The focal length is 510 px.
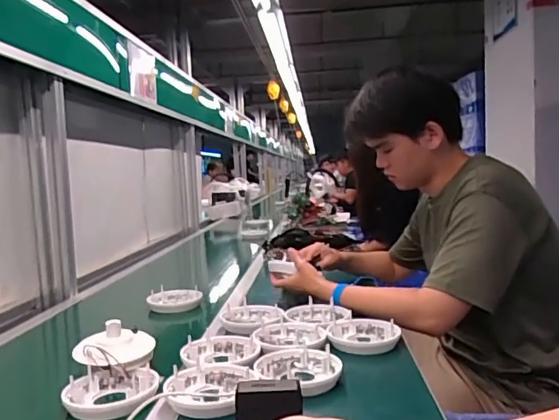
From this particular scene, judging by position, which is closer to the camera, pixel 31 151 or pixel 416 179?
pixel 416 179

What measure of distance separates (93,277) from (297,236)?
72.0 cm

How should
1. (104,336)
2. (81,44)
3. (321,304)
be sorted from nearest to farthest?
1. (104,336)
2. (321,304)
3. (81,44)

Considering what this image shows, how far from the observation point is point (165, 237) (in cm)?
241.5

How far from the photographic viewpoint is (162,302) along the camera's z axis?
47.64 inches

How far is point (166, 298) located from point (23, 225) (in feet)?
1.46

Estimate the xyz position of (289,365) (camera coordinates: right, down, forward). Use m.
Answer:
(0.015, 0.243, 0.794)

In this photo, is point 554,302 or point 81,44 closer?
point 554,302

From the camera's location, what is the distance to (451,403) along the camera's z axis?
3.620 ft

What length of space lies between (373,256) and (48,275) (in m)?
0.89

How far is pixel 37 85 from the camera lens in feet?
4.23

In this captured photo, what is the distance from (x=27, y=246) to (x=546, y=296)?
4.056 feet

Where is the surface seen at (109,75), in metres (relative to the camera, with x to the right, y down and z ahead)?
(-0.741, -0.589, 2.227)

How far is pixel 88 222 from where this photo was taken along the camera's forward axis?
1.88m

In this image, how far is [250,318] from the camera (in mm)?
1071

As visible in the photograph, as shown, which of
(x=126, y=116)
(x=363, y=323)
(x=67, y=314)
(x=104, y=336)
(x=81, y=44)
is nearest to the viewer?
(x=104, y=336)

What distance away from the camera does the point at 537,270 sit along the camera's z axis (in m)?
1.00

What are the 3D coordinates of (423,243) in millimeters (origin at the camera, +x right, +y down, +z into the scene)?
(365, 86, 1291)

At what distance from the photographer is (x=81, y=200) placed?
5.982 feet

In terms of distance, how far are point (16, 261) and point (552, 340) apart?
4.111 ft

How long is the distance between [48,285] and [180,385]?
0.82m

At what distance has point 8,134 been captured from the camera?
1.32m

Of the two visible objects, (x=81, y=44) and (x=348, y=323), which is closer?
(x=348, y=323)
